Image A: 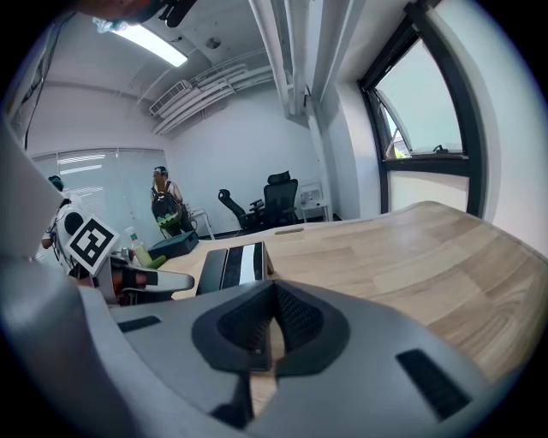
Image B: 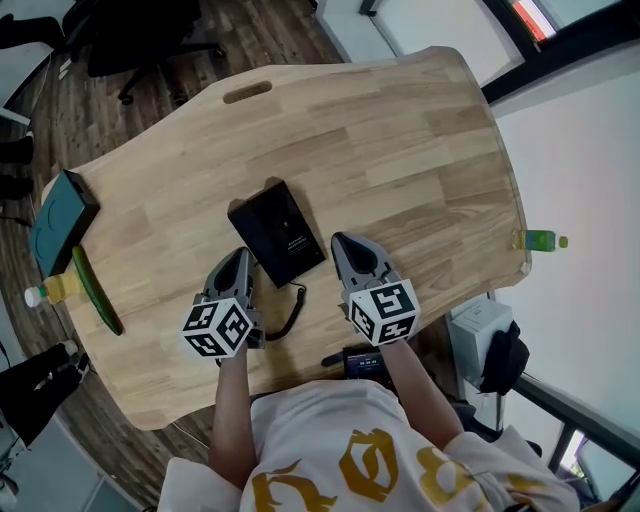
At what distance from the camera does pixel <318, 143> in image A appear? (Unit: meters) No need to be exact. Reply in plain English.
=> That's 1.5 m.
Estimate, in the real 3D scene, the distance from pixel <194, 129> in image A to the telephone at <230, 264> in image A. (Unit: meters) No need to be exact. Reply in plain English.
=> It comes to 3.2 m.
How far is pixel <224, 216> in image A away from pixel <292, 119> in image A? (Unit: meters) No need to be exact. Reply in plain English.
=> 2.3 m
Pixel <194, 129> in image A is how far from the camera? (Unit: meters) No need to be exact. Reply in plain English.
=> Approximately 2.2 m.
